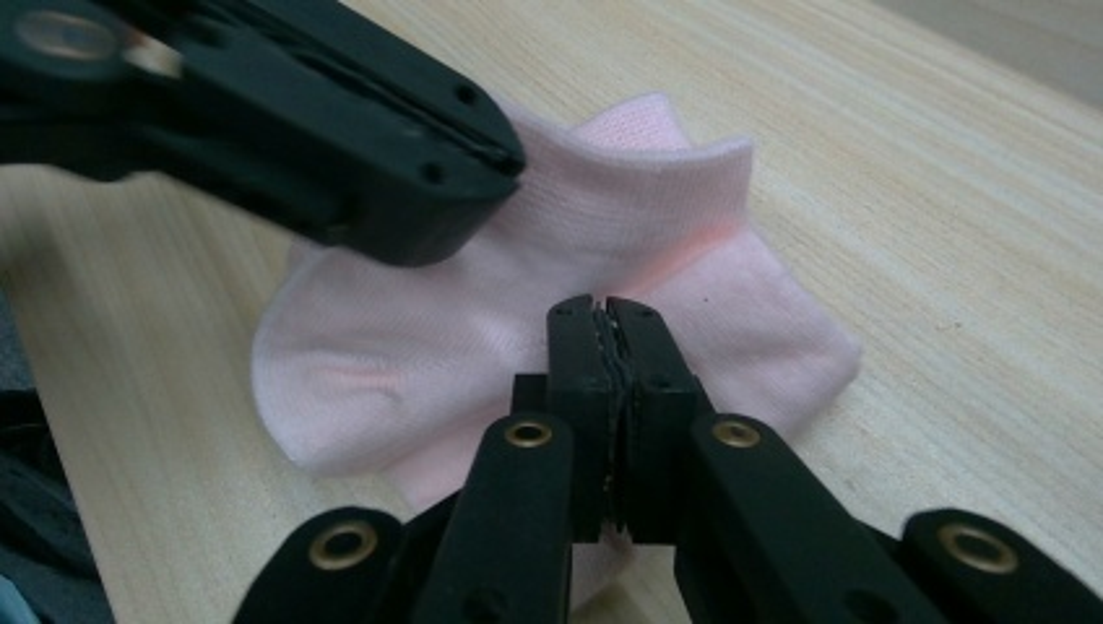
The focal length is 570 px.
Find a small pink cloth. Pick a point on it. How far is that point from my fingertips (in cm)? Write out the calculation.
Where the fingertips would meet: pixel (595, 344), depth ≈ 11.2 cm
Small pink cloth: pixel (391, 349), depth ≈ 9.9 cm
Ahead = object depth − fingertip depth = 9.9 − 11.2 = -1.3 cm
Right of the fingertips ≈ -3.7 cm
Down from the fingertips ≈ 0.0 cm
Straight-line distance = √(ahead² + right² + down²) = √((-1.3)² + (-3.7)² + 0.0²) = 3.9 cm
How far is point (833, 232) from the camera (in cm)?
12.6
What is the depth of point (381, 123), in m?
0.068
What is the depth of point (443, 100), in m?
0.072
